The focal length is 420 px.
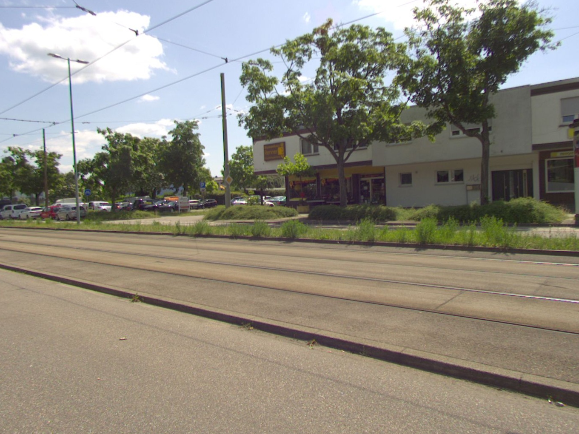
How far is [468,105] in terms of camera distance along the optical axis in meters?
18.9

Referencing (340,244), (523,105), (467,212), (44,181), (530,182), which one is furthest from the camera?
(44,181)

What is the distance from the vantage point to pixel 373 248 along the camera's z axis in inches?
433

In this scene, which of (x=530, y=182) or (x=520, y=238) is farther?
(x=530, y=182)

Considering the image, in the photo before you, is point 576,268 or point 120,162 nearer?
point 576,268

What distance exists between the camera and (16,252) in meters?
13.8

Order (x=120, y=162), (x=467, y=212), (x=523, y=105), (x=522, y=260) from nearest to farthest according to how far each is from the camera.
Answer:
(x=522, y=260) < (x=467, y=212) < (x=523, y=105) < (x=120, y=162)

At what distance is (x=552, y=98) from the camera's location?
23.8m

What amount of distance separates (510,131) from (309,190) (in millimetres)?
18696

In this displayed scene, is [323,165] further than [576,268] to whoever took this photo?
Yes

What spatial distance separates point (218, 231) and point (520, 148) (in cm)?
1863

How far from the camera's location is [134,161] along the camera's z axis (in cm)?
4102

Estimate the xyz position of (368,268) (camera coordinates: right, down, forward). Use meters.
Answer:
(1.48, 0.95, 8.10)

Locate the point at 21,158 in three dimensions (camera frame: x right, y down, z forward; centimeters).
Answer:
(-3616, -763, 5588)

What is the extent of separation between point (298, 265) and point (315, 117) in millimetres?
17041

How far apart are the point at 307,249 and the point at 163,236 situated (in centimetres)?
821

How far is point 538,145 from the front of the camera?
24366mm

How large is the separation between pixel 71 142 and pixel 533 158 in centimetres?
2810

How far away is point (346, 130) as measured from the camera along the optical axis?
23331 millimetres

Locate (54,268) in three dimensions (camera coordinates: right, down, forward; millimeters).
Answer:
(-5453, 1161, 9702)

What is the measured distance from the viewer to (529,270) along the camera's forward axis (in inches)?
293

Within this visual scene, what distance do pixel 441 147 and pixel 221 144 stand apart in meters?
15.1

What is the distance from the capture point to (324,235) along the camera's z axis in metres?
12.9
